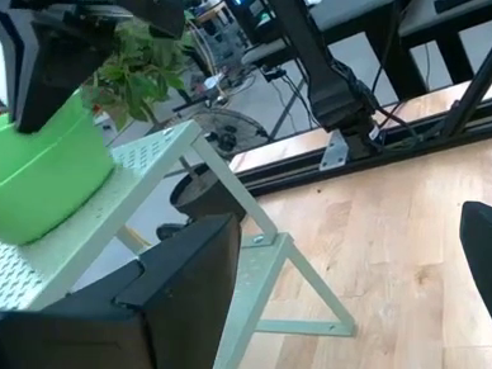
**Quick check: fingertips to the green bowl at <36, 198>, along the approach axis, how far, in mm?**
141 millimetres

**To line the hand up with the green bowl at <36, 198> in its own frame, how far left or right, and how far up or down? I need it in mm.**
left 189 millimetres, then down 67 millimetres

